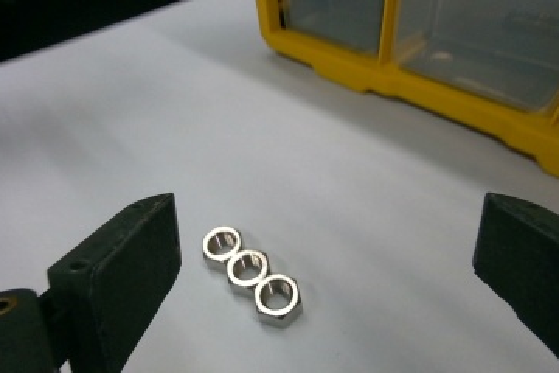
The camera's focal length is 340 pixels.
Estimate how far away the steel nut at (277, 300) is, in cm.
15.3
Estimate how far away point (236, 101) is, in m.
0.287
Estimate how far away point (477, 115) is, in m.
0.220
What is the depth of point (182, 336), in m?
0.153
